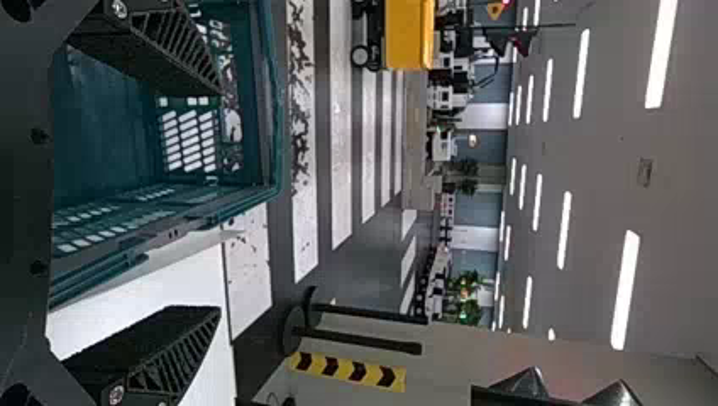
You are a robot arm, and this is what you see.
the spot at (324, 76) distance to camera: 110 in
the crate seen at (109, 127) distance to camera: 14 in
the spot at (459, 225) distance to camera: 573 in
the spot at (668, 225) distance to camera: 116 in
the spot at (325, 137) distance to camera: 115 in
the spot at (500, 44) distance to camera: 222 in
